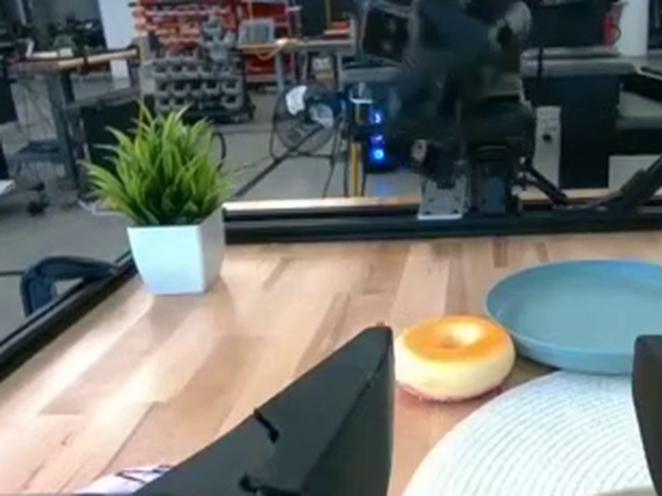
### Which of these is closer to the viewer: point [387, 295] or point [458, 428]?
point [458, 428]

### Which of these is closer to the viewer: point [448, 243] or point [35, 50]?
point [448, 243]

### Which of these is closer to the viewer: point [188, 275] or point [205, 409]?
point [205, 409]

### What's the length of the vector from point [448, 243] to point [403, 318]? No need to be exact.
~180 mm

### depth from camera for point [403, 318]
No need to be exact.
~583 mm

